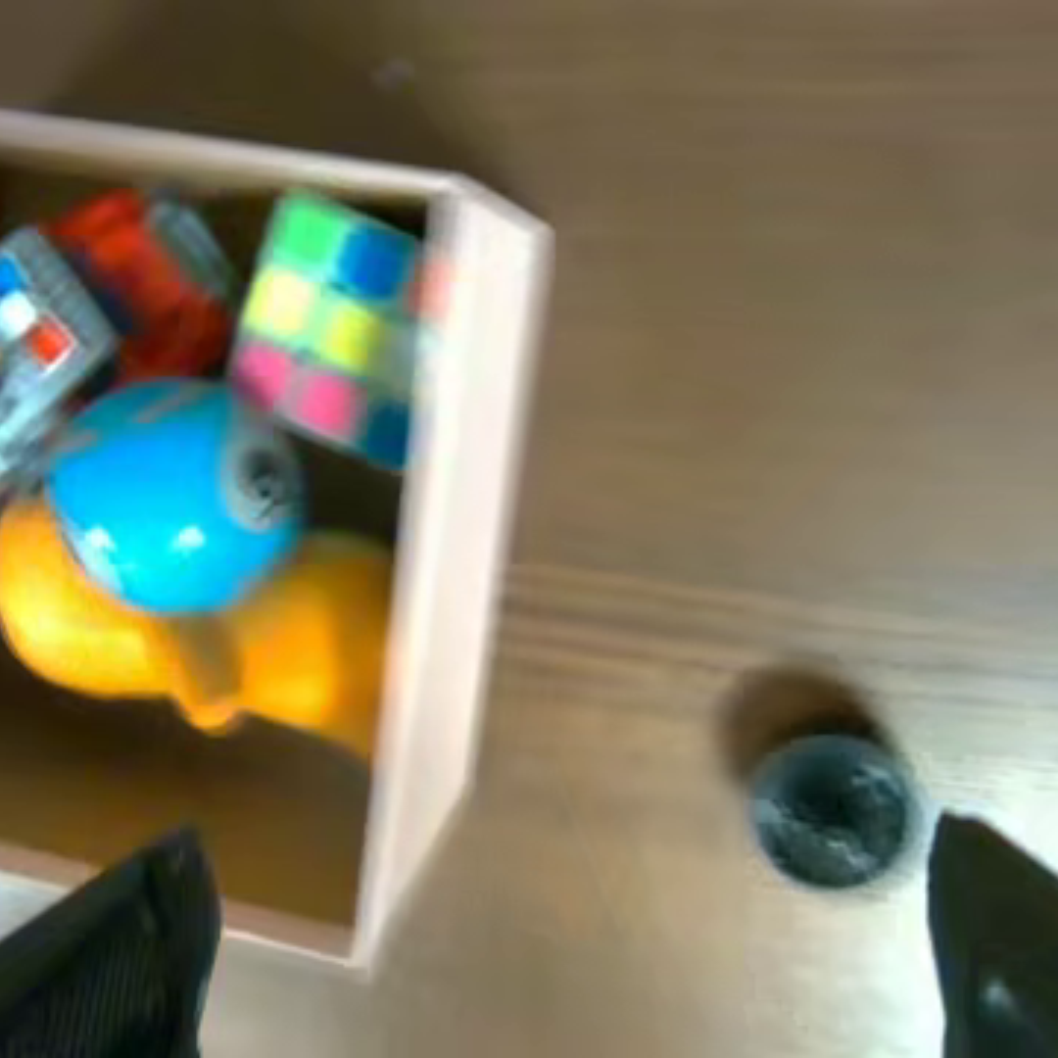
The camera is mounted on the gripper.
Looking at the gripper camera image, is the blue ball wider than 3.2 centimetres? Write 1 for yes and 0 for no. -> 1
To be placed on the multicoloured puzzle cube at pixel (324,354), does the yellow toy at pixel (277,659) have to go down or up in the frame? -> Up.
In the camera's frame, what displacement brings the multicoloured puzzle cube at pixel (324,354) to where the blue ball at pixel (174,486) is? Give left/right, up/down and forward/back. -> 3.2 centimetres left, 3.5 centimetres down, 1.7 centimetres back.
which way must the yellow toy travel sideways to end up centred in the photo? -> Right.
